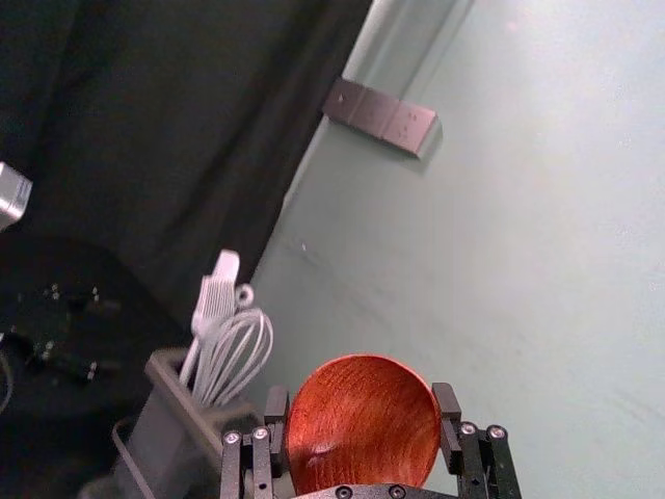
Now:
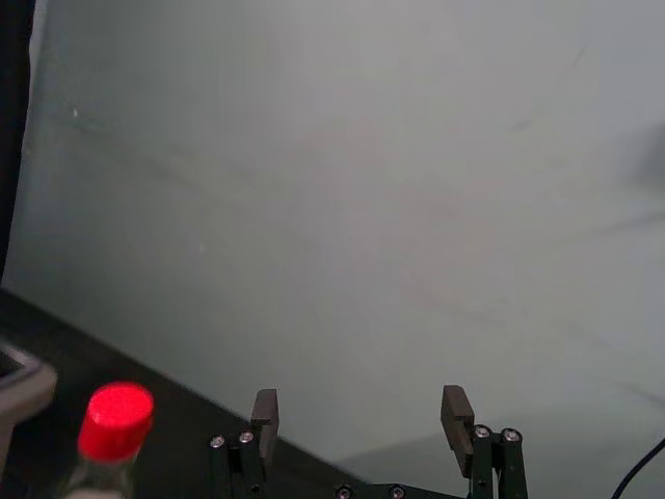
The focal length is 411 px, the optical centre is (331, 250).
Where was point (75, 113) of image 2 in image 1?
[303, 247]
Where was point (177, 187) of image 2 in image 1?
[374, 324]
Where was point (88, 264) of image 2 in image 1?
[281, 370]
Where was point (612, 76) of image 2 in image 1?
out of view
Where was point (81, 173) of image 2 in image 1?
[296, 294]
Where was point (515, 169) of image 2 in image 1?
out of view
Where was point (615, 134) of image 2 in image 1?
out of view
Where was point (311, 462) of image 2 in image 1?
out of view
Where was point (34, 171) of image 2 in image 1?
[260, 284]
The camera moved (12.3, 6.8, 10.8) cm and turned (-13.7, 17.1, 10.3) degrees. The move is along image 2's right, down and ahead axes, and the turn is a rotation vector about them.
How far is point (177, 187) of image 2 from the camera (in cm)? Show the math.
In image 1: (374, 324)
Lens distortion: small
Corrected for the turn = (374, 324) rotated by (13.7, -17.1, -10.3) degrees = (254, 227)
Parallax in x = 254 − 177 = 77 px
Pixels from centre = 254 − 331 = -77 px
Depth = (focal length × move right − pixels from centre × move ahead) ÷ parallax = (411 × 12.3 − (-77) × 10.8) ÷ 77 = (5055.3 − (-831.6)) ÷ 77 = 5886.9 ÷ 77 = 76.5 cm
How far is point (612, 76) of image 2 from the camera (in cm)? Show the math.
In image 1: out of view, so can't triangulate
Estimated depth ≈ 57.5 cm
